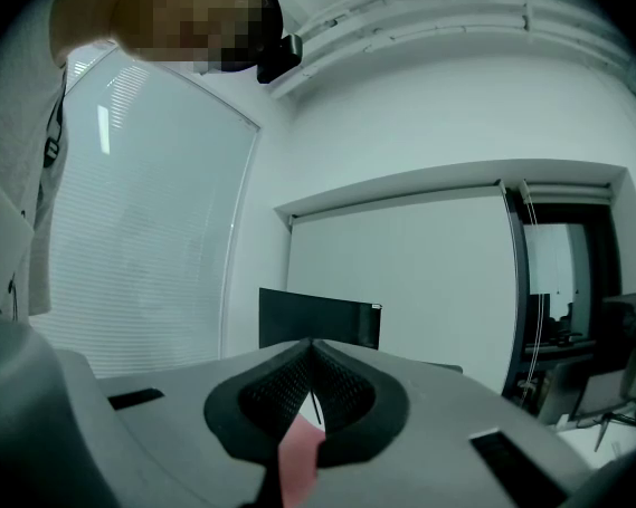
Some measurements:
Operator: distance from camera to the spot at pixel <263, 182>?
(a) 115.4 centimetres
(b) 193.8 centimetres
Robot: a
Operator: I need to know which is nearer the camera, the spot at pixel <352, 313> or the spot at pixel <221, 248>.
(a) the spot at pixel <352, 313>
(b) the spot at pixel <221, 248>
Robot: a
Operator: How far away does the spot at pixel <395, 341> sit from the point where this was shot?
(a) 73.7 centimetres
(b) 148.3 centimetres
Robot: a
